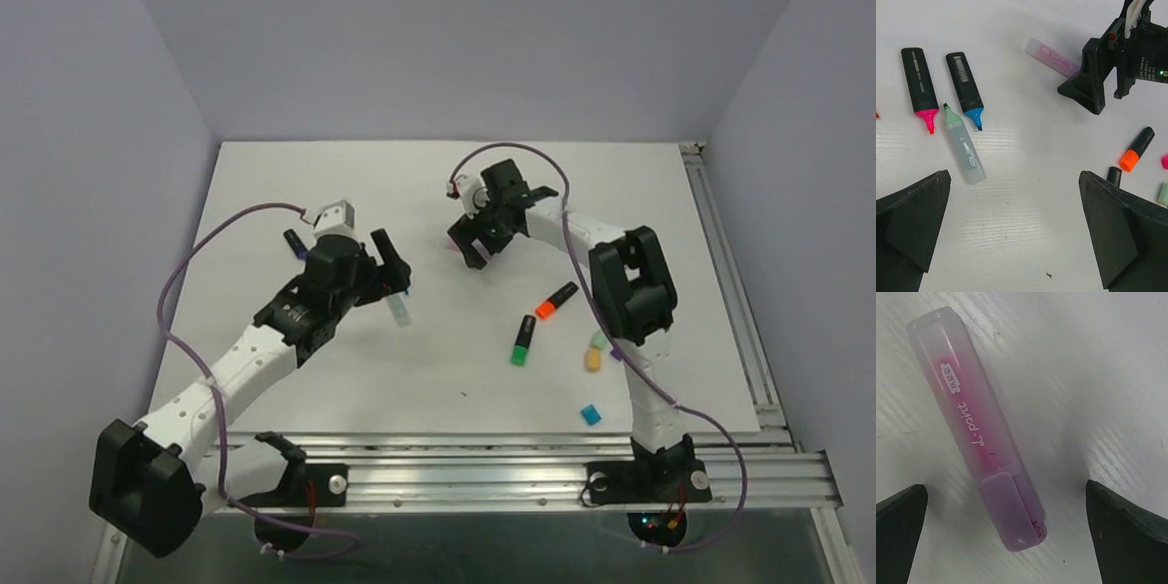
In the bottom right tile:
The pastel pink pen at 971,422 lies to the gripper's left.
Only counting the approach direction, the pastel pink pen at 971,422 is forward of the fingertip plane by 0.011 m.
